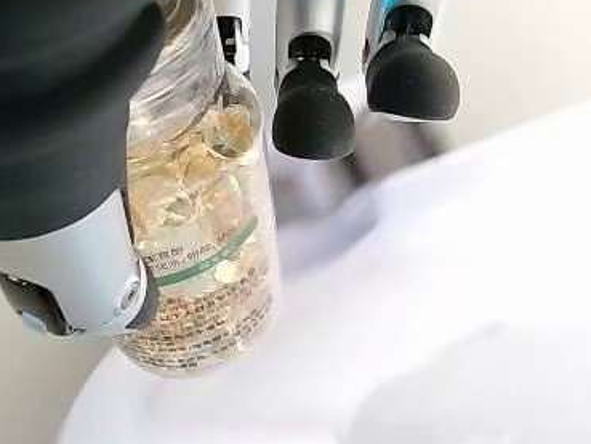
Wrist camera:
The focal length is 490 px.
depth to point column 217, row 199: 10.3 cm
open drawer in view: false
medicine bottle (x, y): column 196, row 233
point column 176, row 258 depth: 10.7 cm
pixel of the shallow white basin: not in view
